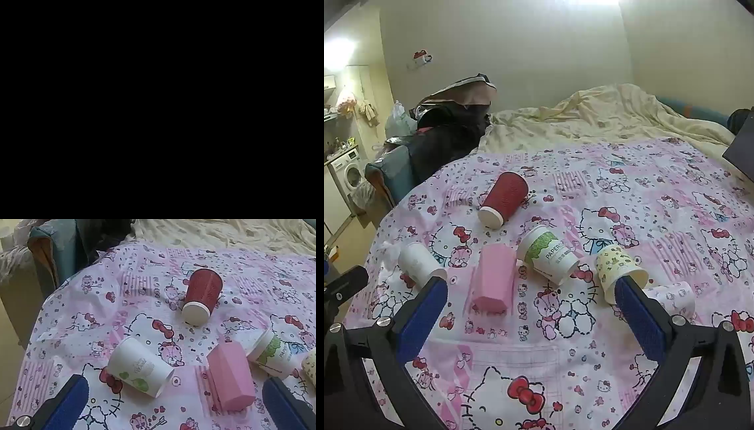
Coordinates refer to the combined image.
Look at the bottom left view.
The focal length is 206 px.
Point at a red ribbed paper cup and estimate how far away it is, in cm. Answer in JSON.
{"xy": [202, 297], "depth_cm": 43.4}
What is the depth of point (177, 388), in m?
0.313
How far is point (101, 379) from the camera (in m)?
0.299
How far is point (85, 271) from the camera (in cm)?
46.2
